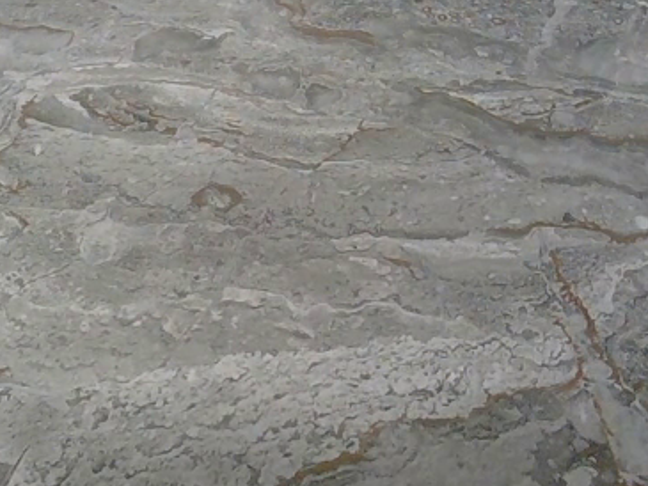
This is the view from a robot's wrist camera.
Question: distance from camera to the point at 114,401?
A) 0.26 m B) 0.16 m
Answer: B

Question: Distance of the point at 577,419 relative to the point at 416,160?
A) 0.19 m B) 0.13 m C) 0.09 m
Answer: C

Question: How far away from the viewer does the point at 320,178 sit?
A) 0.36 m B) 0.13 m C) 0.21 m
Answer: C

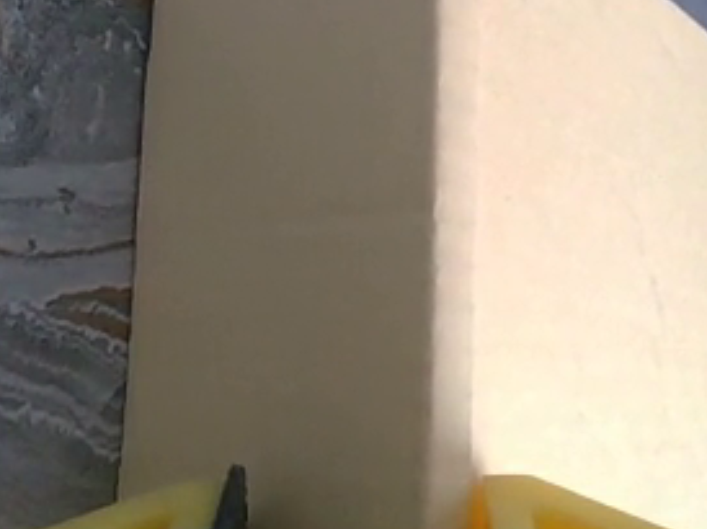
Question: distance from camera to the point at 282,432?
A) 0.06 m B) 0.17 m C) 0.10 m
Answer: C

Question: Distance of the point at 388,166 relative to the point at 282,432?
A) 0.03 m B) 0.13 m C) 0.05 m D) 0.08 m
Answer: A

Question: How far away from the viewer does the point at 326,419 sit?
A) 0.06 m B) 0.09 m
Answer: B

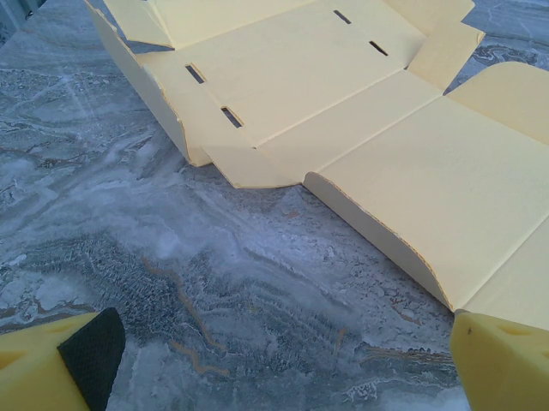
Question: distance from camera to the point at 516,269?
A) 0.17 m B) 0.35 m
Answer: A

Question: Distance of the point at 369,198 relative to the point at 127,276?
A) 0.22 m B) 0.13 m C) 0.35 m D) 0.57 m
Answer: B

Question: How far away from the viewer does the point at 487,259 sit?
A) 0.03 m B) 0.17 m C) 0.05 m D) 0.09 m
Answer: B

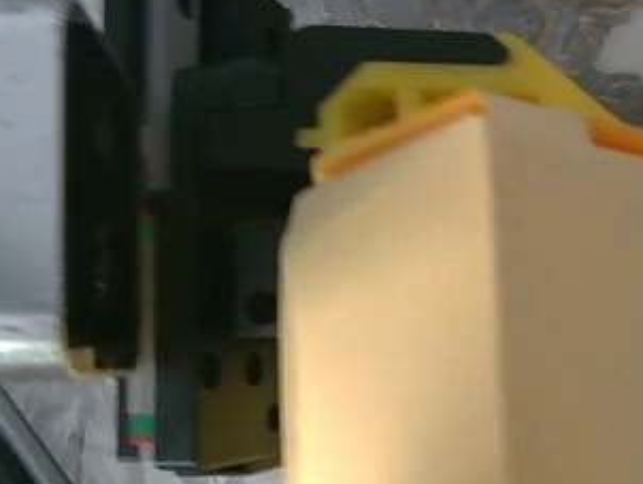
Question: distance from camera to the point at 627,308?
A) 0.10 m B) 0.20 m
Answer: A

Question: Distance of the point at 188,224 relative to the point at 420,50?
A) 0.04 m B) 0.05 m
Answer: B

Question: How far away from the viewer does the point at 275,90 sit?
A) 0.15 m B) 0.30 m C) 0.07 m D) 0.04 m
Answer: A

